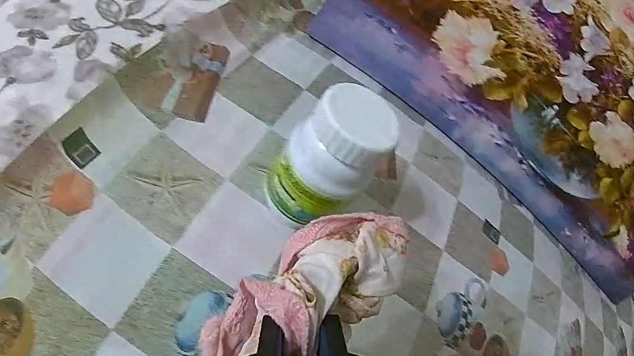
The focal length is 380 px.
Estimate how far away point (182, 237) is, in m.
0.246
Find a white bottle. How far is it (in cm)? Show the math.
Pixel: (330, 159)
Edge pixels: (296, 126), (366, 185)
Apparent size = √((366 − 296)² + (185 − 126)²) = 92 px
Real size ≈ 5.5 cm
Depth = focal length × real size / apparent size = 380 × 5.5 / 92 = 22.7 cm
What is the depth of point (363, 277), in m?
0.128
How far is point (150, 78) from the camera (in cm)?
27.0
